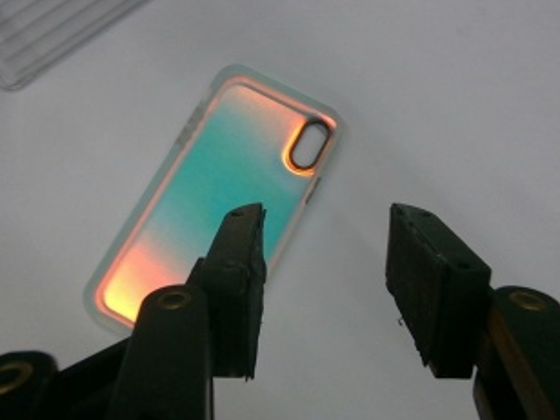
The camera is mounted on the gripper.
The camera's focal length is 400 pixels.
The distance from the point at <162, 179> to the case seen at <217, 188> is 2.9 cm.
Of the point at <415, 288> and the case seen at <217, 188>, the camera is farther from the case seen at <217, 188>.
The distance between the camera and the point at <459, 222> comes out to 20.4 cm.
The actual distance between the point at <415, 288> and the point at <484, 66> is close to 18.9 cm.
In terms of distance to the camera, between the point at <439, 299> and the point at <286, 257> the larger belongs to the point at <286, 257>.
From where the picture was taken, the point at <442, 15> is about 22.6 cm away.
